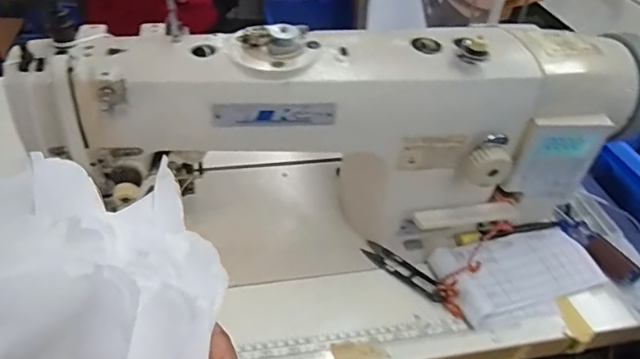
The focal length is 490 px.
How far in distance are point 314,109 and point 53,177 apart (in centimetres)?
20.4

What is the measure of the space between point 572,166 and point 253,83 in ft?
1.09

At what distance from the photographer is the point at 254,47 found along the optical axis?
0.41 meters

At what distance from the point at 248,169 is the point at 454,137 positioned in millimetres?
278

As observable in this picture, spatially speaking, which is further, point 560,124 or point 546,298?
point 546,298

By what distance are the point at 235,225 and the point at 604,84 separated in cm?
41.0

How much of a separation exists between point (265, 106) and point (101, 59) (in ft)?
0.44

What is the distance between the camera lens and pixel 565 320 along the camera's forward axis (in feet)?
1.64

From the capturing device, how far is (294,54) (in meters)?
0.41

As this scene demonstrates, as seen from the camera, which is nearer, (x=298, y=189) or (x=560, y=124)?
(x=560, y=124)

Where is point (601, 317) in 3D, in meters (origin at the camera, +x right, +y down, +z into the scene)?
(0.292, 0.143, 0.511)

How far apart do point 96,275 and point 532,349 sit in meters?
0.41

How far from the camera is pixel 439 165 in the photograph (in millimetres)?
478

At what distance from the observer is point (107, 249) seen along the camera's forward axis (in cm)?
29.6

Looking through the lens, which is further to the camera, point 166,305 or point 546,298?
point 546,298

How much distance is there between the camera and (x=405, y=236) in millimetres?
555

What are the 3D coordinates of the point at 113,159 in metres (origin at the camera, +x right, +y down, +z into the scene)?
(-0.177, -0.017, 0.416)

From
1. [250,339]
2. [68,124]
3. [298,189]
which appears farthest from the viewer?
[298,189]

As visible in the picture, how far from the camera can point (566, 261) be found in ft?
1.79

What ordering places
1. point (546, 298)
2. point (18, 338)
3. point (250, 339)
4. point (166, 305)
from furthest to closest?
point (546, 298) → point (250, 339) → point (166, 305) → point (18, 338)

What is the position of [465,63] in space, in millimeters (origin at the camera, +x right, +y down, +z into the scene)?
(127, -101, 427)

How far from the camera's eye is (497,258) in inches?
21.61

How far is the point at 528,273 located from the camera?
535 mm
